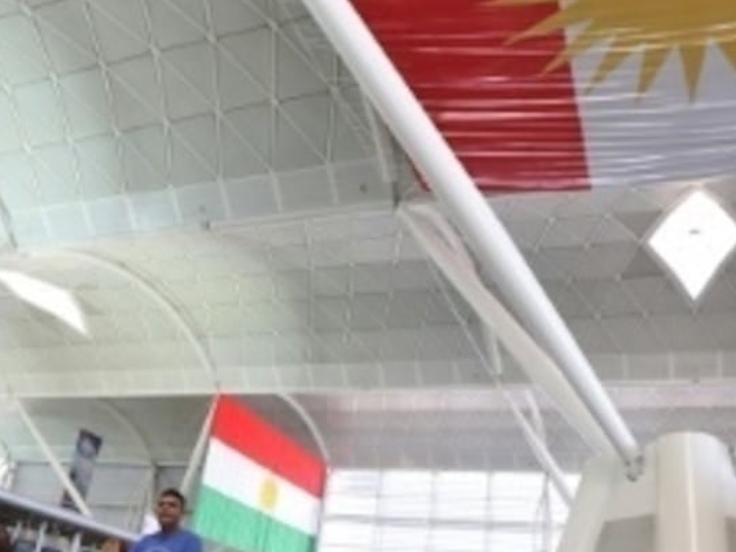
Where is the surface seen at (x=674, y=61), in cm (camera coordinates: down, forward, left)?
(-164, 634, -237)

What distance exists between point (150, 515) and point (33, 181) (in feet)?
59.9

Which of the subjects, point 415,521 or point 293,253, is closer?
point 293,253

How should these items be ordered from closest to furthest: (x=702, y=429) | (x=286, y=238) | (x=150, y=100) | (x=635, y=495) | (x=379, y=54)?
(x=379, y=54) < (x=635, y=495) < (x=150, y=100) < (x=286, y=238) < (x=702, y=429)

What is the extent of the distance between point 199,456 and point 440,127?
20.0 m

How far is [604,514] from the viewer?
933cm

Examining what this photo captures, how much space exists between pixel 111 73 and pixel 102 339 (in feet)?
41.0

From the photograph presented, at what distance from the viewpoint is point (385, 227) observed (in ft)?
61.2

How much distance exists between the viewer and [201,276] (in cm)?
2191

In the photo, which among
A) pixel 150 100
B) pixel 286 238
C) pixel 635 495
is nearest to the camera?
pixel 635 495

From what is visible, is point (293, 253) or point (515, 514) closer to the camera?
point (293, 253)

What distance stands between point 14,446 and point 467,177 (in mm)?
33791

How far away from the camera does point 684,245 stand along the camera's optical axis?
58.2ft

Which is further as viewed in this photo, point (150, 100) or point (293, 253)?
point (293, 253)

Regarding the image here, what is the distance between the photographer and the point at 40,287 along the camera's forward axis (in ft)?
76.5

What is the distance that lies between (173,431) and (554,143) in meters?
27.7

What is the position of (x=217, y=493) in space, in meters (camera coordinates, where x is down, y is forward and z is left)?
(6.64, 23.63, 4.57)

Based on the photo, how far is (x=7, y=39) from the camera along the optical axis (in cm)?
1499

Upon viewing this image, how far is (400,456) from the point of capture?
3122 centimetres

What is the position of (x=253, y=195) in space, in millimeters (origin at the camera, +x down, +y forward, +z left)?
(-1595, 16321, 2331)

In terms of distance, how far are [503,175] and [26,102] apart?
11.8 m

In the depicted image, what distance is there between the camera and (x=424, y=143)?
615 cm

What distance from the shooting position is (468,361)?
21608 millimetres
